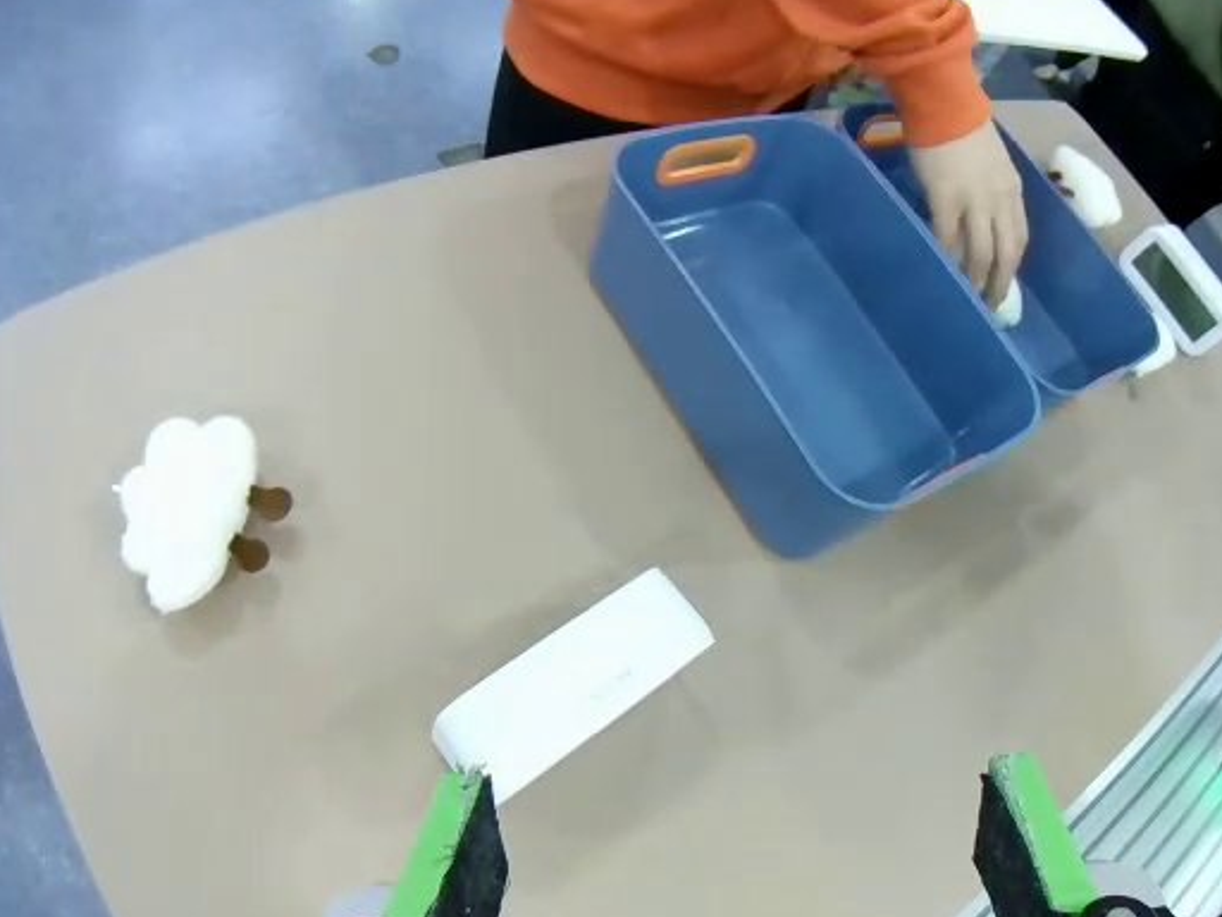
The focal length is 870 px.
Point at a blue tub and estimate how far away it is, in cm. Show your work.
Position in the image: (829, 361)
Edge pixels: (679, 129), (917, 496)
Size in the image = √((917 - 679)² + (496 - 129)²) = 437 px
True size ≈ 29.3 cm
Depth = focal length · true size / size in the image = 870 · 29.3 / 437 = 58.3 cm
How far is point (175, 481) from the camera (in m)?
0.370
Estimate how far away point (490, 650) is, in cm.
44.4
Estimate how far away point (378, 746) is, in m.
0.403
